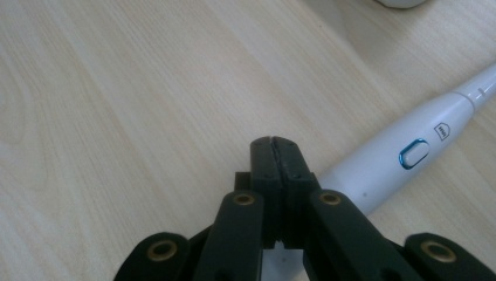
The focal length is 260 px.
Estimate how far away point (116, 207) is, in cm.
12.0
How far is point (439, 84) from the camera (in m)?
0.14
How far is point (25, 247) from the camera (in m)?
0.11
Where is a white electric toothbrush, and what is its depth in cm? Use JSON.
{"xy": [410, 160], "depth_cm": 10.4}
